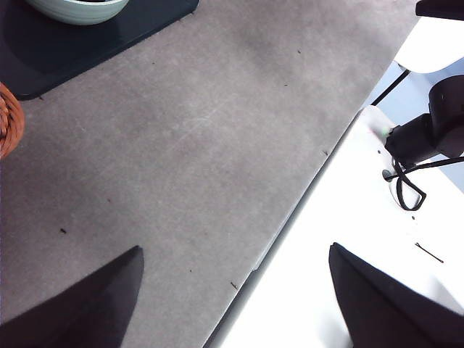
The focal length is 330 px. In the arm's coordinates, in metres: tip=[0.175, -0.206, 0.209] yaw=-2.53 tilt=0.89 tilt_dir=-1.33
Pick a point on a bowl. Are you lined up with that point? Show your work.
Bowl: at (76, 11)
Where the gripper would land if lowered vertically: (149, 301)
Offset right in the image: about -0.101 m
Offset up in the image: about 0.234 m
Image right, in the arm's axes = (cos(yaw), sin(yaw)) = (cos(-2.53), sin(-2.53)) = (-0.819, -0.574)
Image up, in the arm's axes = (-sin(yaw), cos(yaw)) = (0.574, -0.819)
Move = offset right * image right + offset up * image up = -0.101 * (-0.819, -0.574) + 0.234 * (0.574, -0.819) = (0.217, -0.134) m
Target = tip + move = (0.175, -0.206) + (0.217, -0.134) = (0.392, -0.340) m
Length of the move = sqrt(0.217^2 + (-0.134)^2) = 0.255 m
Lined up (within 0.02 m)? 0.255 >= 0.02, so no
